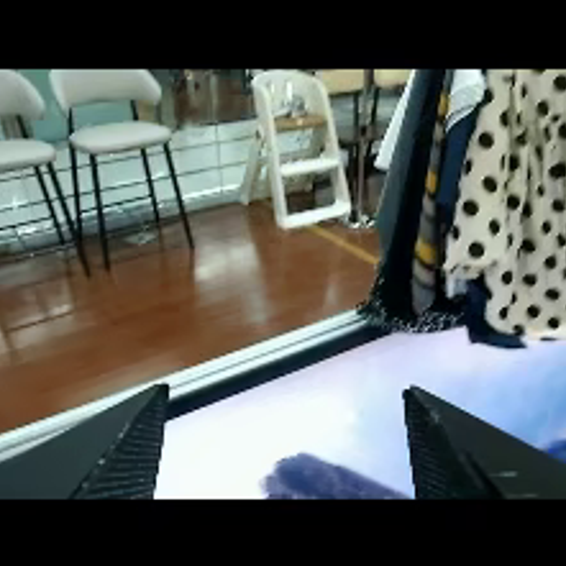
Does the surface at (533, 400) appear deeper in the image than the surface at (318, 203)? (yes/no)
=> no
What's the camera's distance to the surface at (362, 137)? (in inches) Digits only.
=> 135.7
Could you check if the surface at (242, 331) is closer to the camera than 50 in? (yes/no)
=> no
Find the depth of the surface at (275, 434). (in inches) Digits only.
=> 39.0
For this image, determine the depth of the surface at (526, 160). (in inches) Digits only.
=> 40.1
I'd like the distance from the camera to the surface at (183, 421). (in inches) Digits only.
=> 40.4
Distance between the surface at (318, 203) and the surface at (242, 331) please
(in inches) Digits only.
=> 54.4
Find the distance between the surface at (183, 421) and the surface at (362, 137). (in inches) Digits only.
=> 106.5
